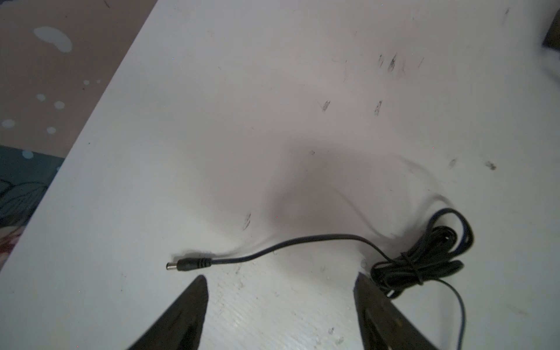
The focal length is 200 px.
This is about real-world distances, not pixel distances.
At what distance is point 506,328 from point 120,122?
0.329 m

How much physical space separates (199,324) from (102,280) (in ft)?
0.458

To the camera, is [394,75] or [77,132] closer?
[394,75]

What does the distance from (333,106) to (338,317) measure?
146 mm

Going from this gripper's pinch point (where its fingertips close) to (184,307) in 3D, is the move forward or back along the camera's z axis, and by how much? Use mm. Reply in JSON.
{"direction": "back", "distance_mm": 20}

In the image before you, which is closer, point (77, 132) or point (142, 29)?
point (142, 29)

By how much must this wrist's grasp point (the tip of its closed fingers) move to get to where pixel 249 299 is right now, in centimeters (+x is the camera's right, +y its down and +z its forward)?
(-2.1, 3.9, 5.2)

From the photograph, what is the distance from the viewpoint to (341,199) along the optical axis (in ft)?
0.485

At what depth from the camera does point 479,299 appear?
12.7cm

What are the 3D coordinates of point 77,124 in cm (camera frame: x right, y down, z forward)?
(-24.8, -5.3, 24.1)

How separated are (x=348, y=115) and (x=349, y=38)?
65 mm

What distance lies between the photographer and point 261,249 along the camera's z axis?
0.493 ft

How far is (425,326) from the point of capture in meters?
0.129

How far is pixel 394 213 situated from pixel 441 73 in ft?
0.357

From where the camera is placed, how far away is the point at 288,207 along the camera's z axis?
15.2 centimetres

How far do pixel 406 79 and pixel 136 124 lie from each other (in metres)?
0.237

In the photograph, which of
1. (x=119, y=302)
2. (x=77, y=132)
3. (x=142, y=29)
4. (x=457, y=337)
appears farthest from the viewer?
(x=77, y=132)

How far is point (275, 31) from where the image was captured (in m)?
0.179

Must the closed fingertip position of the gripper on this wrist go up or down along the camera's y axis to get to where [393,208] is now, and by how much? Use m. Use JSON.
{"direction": "up", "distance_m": 0.025}

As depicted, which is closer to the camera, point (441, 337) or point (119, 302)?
point (441, 337)

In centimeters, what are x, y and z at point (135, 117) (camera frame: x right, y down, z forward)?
(-13.5, -4.7, 18.6)

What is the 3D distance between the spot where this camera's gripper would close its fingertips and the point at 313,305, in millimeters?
65

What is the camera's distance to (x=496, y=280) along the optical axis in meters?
0.127

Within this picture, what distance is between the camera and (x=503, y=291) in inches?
4.96

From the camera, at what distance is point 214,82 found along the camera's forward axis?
0.589ft

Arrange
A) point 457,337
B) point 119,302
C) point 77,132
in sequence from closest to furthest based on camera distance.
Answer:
point 457,337 < point 119,302 < point 77,132

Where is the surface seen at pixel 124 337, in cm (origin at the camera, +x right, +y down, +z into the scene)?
(-12.2, 12.3, 15.5)
